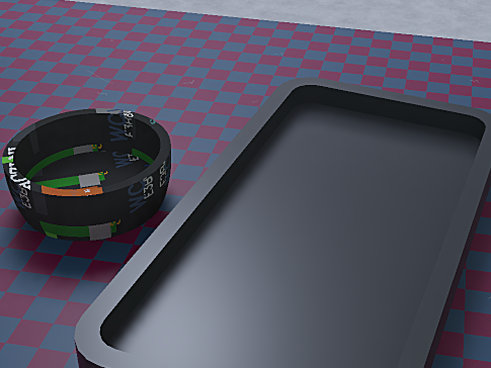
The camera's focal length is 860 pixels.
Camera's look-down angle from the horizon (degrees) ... 35
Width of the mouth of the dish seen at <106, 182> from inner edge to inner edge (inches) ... 1.8
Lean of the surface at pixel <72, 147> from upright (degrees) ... 11
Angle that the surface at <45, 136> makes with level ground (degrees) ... 87
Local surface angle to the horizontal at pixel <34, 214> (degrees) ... 80
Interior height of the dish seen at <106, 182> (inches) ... 0.6
